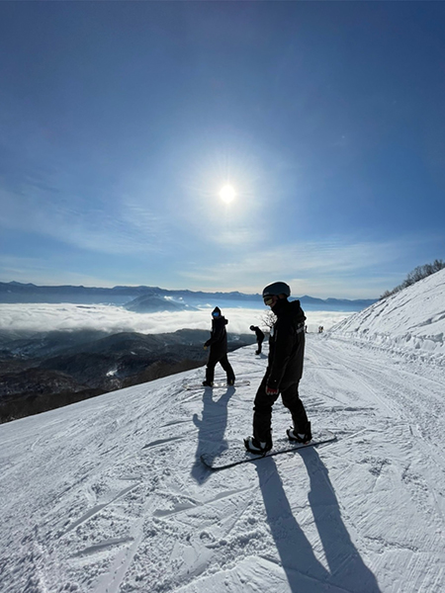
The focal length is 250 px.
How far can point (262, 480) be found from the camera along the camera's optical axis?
3.02 meters

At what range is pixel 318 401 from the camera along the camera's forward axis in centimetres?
564

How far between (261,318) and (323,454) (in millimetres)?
55317

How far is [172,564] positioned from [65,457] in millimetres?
3677

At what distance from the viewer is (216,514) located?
2.55 meters

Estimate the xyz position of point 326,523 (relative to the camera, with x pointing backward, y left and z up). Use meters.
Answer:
(-2.42, -1.02, -2.21)

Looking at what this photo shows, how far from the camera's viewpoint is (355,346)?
16.3m

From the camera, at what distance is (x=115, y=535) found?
2.39 m

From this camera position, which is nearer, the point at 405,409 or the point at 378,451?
the point at 378,451

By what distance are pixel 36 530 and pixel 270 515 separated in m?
2.51

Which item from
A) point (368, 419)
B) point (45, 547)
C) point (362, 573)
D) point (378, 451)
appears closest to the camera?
point (362, 573)

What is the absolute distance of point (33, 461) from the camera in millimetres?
4926

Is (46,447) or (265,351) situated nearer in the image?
(46,447)

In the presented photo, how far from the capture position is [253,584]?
1.91 meters

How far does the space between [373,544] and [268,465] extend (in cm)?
133

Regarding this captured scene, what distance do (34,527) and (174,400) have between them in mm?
3511

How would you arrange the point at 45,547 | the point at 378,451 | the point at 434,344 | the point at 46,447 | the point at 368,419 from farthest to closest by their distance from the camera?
the point at 434,344, the point at 46,447, the point at 368,419, the point at 378,451, the point at 45,547

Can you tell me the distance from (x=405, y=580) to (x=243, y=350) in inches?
514

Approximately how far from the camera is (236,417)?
490cm

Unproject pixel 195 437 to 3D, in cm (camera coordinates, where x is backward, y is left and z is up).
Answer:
(-414, 45, -235)

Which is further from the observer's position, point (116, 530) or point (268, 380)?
point (268, 380)

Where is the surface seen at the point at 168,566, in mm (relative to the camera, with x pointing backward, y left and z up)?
(-2062, 448, -2249)

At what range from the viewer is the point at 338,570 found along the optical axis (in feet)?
6.50
